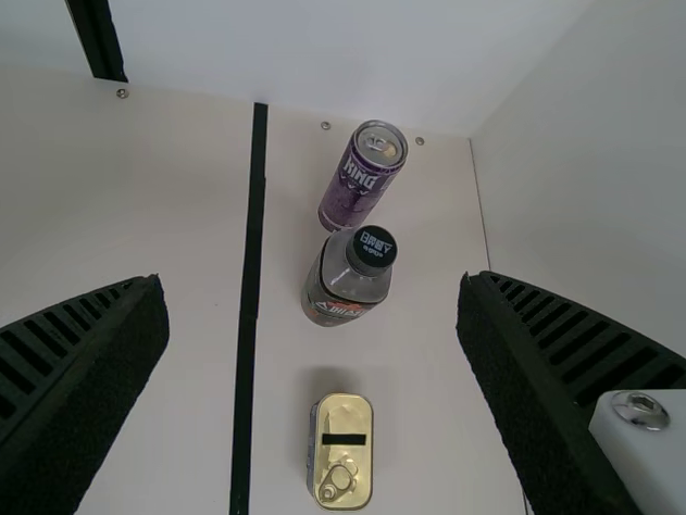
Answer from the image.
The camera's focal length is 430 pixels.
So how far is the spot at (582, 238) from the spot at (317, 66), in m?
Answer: About 0.358 metres, straight-line.
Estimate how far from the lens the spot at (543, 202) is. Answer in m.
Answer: 0.494 metres or so.
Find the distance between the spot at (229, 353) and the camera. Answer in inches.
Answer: 17.5 inches.
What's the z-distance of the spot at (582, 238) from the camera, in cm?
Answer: It's roughly 43.5 centimetres from the lens.
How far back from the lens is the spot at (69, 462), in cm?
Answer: It's roughly 6.8 centimetres from the lens.
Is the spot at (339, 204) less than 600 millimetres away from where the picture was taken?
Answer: Yes
